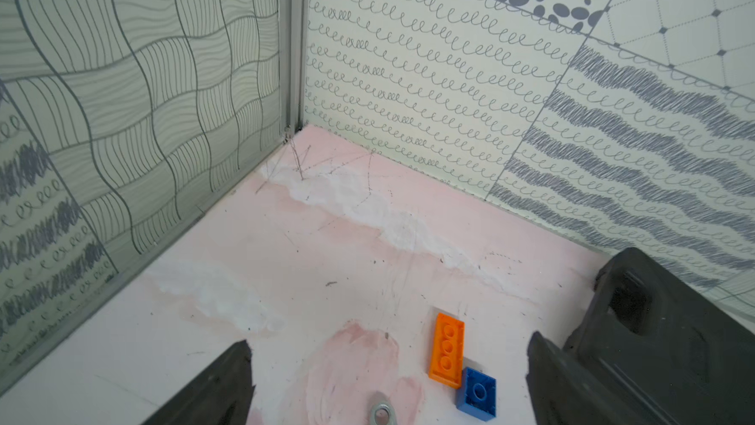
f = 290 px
- Is a rightward move of the blue brick near x=477, y=391 required to bring it in line with the stationary gripper?
- no
- What lateral direction should the gripper take to retreat from the orange brick near x=449, y=332?
- left
